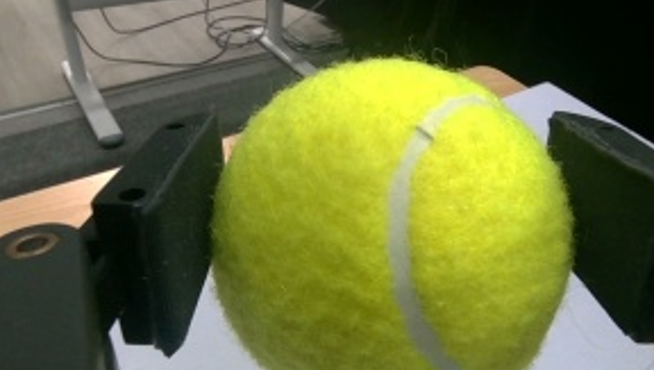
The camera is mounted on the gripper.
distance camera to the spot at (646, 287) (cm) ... 8
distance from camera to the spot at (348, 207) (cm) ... 6
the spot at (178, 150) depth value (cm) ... 9
